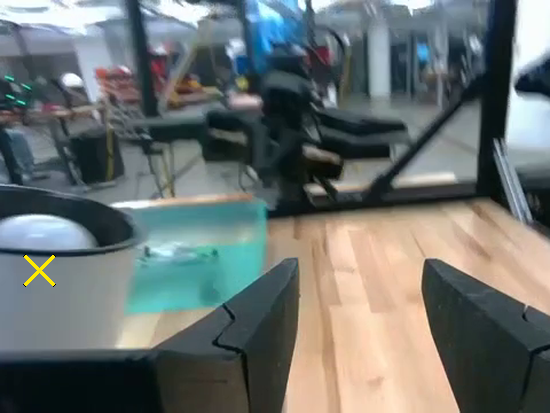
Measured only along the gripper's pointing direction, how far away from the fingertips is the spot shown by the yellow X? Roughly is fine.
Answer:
2 inches
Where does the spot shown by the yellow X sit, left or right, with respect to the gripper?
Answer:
left
